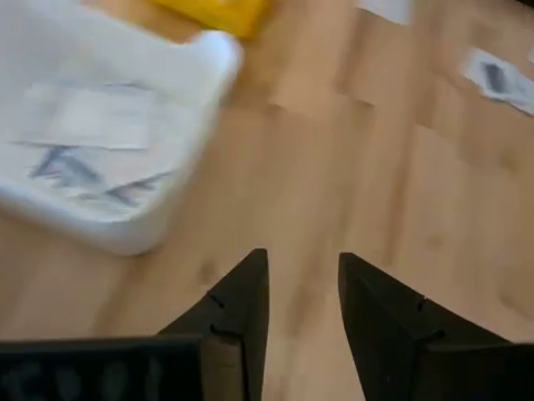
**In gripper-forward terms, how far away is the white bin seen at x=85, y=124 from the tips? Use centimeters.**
Along the tool axis, the white bin seen at x=85, y=124 sits beyond the tool tip by 15.7 centimeters.

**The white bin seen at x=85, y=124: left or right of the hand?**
With the gripper as reference, the white bin seen at x=85, y=124 sits to the left.

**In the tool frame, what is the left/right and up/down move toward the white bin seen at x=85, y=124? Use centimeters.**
The alignment correction needed for the white bin seen at x=85, y=124 in the gripper frame is 14.4 centimeters left and 2.2 centimeters up.

